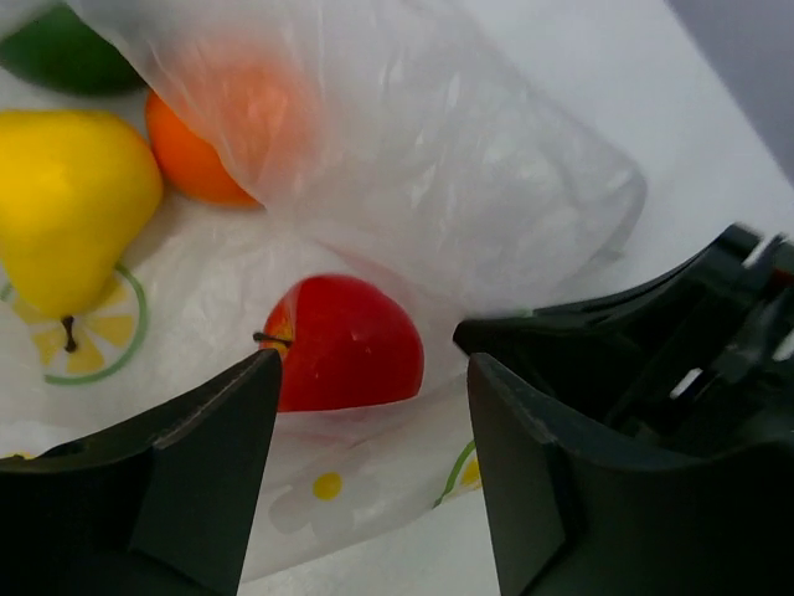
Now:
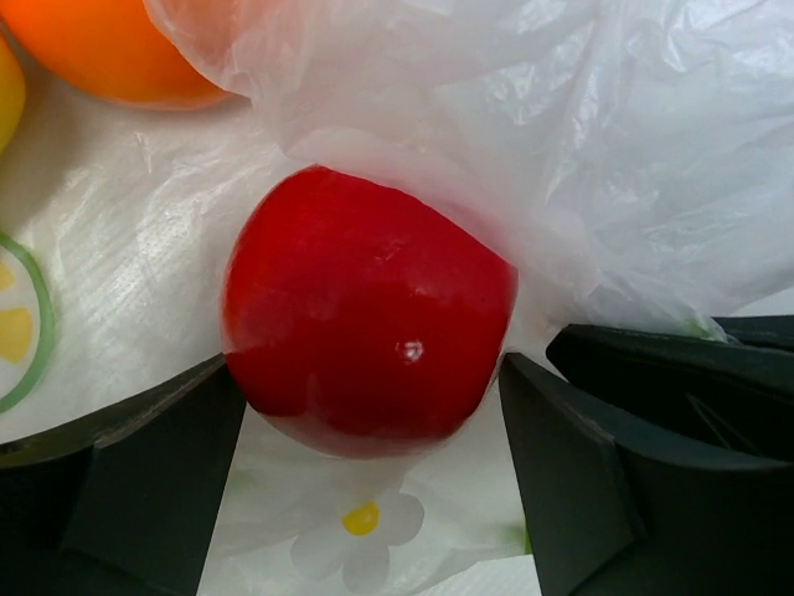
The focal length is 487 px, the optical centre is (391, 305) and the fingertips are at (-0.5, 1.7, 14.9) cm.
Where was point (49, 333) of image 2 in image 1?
[142, 330]
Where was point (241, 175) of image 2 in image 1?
[267, 246]
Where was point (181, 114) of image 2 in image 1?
[236, 210]
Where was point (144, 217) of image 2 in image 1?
[207, 267]
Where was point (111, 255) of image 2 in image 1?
[185, 286]
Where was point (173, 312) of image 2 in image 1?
[217, 324]
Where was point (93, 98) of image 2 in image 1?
[189, 198]
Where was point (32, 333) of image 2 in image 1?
[132, 330]
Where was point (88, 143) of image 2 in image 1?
[182, 222]
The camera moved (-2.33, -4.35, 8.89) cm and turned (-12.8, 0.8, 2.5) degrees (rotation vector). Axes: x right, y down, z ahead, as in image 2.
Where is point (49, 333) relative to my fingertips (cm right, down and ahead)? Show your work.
Match in image 1: (142, 330)
Lens distortion: small
With the camera's turn undone = (142, 330) rotated by (12.8, -0.8, -2.5) degrees = (129, 231)
Shift in y = 231 - 333 = -102 px
Pixels from centre = 231 - 305 = -74 px
Depth = (focal length × move down - pixels from centre × move ahead) / shift = (487 × (-4.35) - (-74) × 8.89) / (-102) = (-2118.45 - (-657.86)) / (-102) = -1460.59 / (-102) = 14.3 cm
Right of the camera ≈ -10.2 cm
Down from the camera ≈ 0.8 cm
Offset = (right, down, depth) - fingertips = (-10.2, 0.8, 14.3) - (-0.5, 1.7, 14.9) = (-9.7, -0.9, -0.6) cm
Between the fingers? no
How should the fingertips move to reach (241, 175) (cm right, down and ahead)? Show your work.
Match in image 1: (267, 246)
Lens distortion: small
With the camera's turn undone = (267, 246) rotated by (12.8, -0.8, -2.5) degrees = (248, 136)
Shift in y = 136 - 175 = -39 px
Pixels from centre = 136 - 305 = -169 px
Depth = (focal length × move down - pixels from centre × move ahead) / shift = (487 × (-4.35) - (-169) × 8.89) / (-39) = (-2118.45 - (-1502.41)) / (-39) = -616.04 / (-39) = 15.8 cm
Right of the camera = (x - centre x) × depth / focal length = (241 - 391) × 15.8 / 487 = -4.9 cm
Down from the camera = (y - centre y) × depth / focal length = (175 - 305) × 15.8 / 487 = -4.2 cm
Offset = (right, down, depth) - fingertips = (-4.9, -4.2, 15.8) - (-0.5, 1.7, 14.9) = (-4.4, -5.9, 0.9) cm
Between the fingers? no
